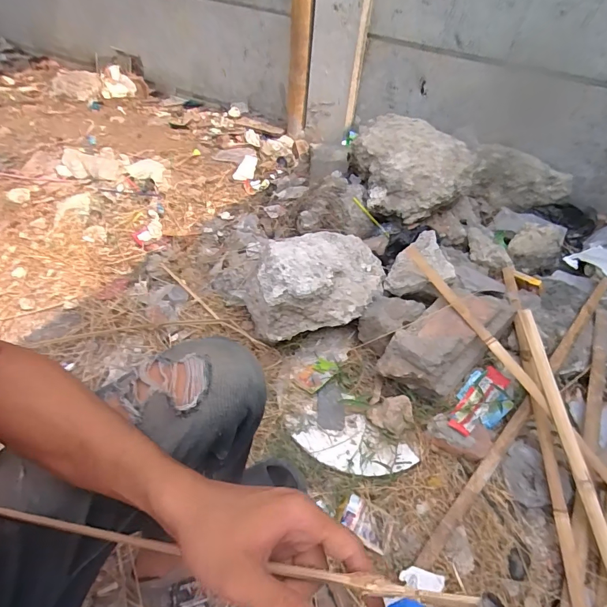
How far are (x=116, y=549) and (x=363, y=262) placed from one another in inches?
31.76

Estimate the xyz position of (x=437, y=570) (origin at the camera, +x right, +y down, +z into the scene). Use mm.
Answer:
(237, 473, 711)

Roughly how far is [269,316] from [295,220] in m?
0.467

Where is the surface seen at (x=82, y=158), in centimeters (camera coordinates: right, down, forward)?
(-77.8, -50.8, 141.0)

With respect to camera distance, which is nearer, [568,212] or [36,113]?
[568,212]

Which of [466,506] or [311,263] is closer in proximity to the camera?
[466,506]

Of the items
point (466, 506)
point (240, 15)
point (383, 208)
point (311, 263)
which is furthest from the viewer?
point (240, 15)

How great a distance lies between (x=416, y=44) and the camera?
1307 millimetres

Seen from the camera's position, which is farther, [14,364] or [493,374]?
[493,374]

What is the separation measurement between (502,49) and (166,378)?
55.75 inches

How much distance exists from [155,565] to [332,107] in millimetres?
1497

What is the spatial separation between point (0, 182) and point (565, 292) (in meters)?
1.750

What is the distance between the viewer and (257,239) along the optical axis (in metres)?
1.231

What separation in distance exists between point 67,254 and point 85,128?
0.688 metres

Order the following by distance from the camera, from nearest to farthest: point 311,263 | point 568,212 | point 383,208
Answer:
point 311,263 → point 383,208 → point 568,212

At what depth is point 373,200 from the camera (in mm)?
1179

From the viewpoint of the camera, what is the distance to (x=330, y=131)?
155.8cm

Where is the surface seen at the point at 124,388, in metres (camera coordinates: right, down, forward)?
(-0.171, 0.081, 0.383)

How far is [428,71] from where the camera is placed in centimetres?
136.7

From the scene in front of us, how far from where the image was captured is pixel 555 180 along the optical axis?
50.76 inches

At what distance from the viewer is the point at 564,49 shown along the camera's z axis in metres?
1.183

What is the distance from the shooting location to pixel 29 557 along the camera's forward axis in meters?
0.380

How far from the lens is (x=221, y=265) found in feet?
3.769
